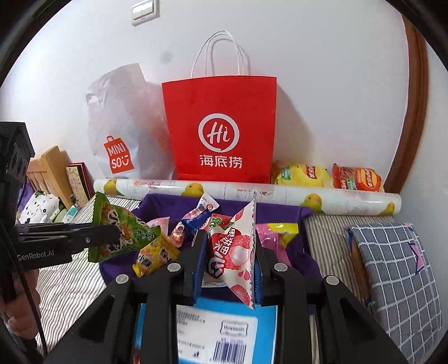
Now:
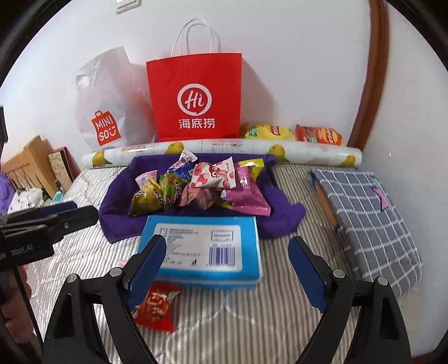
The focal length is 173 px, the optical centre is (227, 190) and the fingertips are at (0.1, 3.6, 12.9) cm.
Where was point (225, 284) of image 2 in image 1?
out of view
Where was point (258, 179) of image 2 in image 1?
[289, 245]
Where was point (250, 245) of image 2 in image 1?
[265, 346]
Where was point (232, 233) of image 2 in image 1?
[247, 327]
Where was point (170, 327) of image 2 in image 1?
out of view
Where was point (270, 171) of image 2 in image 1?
[303, 227]
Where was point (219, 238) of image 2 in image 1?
[230, 332]
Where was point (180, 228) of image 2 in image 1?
[185, 311]
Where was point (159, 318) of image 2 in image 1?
out of view
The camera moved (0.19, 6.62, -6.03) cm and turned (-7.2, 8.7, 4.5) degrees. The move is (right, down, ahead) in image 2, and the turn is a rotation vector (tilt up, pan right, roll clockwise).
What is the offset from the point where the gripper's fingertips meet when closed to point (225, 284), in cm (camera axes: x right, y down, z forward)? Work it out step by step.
Same point in image 1: out of view, so can't triangulate
Depth by eye ≈ 18.9 cm
Right of the camera ≈ -0.2 cm
Down from the camera ≈ 11.4 cm
From the fingertips = (right, down, depth) - fingertips = (-0.2, 11.4, 18.9) - (0.1, 3.6, 12.9) = (-0.3, 7.8, 6.0) cm
Would the fingertips close on that exact spot? no
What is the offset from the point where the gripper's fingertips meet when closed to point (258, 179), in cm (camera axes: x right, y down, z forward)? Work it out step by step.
Same point in image 1: (289, 245)
Lens distortion: too large to triangulate
Depth by eye ≈ 34.6 cm
Right of the camera = (x - centre x) · depth / focal length = (258 - 227) · 34.6 / 173 = 6.2 cm
Down from the camera = (y - centre y) · depth / focal length = (179 - 190) · 34.6 / 173 = -2.2 cm
From the fingertips = (right, down, depth) - fingertips = (6.2, -2.2, 34.6) - (0.1, 3.6, 12.9) = (6.1, -5.8, 21.7) cm
Would the fingertips close on that exact spot? no
